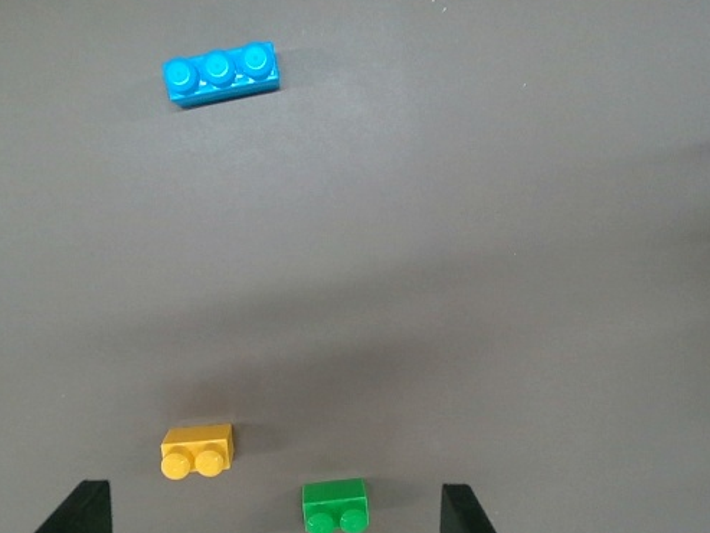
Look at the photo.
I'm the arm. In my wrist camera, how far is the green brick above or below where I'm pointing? 18.5 cm down
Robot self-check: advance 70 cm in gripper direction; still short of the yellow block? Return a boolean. false
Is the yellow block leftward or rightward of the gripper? left
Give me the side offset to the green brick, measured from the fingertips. 2.8 cm right
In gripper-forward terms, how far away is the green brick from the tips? ~36.3 cm
